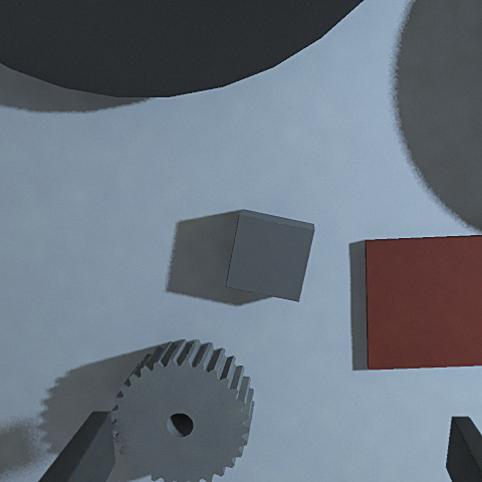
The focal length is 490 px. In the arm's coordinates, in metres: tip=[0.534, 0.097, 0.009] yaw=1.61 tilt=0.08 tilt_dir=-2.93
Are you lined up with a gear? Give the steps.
Gear: at (194, 394)
Where the gripper would land: (288, 327)
Error right in the picture ≈ -0.039 m
Error up in the picture ≈ -0.022 m
Picture right, in the arm's axes = (cos(yaw), sin(yaw)) = (cos(1.61), sin(1.61)) = (-0.039, 0.999)
Picture up, in the arm's axes = (-sin(yaw), cos(yaw)) = (-0.999, -0.039)
Move = error right × picture right + error up × picture up = -0.039 × (-0.039, 0.999) + (-0.022) × (-0.999, -0.039) = (0.023, -0.038) m
New position = tip + move = (0.534, 0.097) + (0.023, -0.038) = (0.557, 0.059) m
Length of the move = √(0.023² + (-0.038)²) = 0.044 m
Lined up (within 0.02 m)? 0.044 ≥ 0.02, so no
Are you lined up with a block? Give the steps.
Block: at (270, 255)
Where the gripper would land: (288, 327)
Error right in the picture ≈ -0.008 m
Error up in the picture ≈ 0.036 m
Picture right, in the arm's axes = (cos(yaw), sin(yaw)) = (cos(1.61), sin(1.61)) = (-0.039, 0.999)
Picture up, in the arm's axes = (-sin(yaw), cos(yaw)) = (-0.999, -0.039)
Move = error right × picture right + error up × picture up = -0.008 × (-0.039, 0.999) + 0.036 × (-0.999, -0.039) = (-0.036, -0.009) m
New position = tip + move = (0.534, 0.097) + (-0.036, -0.009) = (0.498, 0.088) m
Length of the move = √((-0.036)² + (-0.009)²) = 0.037 m
Lined up (within 0.02 m)? 0.037 ≥ 0.02, so no
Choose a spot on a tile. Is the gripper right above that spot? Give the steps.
Tile: at (434, 301)
Where the gripper would land: (288, 327)
Error right in the picture ≈ 0.064 m
Error up in the picture ≈ 0.015 m
Picture right, in the arm's axes = (cos(yaw), sin(yaw)) = (cos(1.61), sin(1.61)) = (-0.039, 0.999)
Picture up, in the arm's axes = (-sin(yaw), cos(yaw)) = (-0.999, -0.039)
Move = error right × picture right + error up × picture up = 0.064 × (-0.039, 0.999) + 0.015 × (-0.999, -0.039) = (-0.017, 0.063) m
New position = tip + move = (0.534, 0.097) + (-0.017, 0.063) = (0.517, 0.160) m
Length of the move = √((-0.017)² + 0.063²) = 0.065 m
Lined up (within 0.02 m)? 0.065 ≥ 0.02, so no
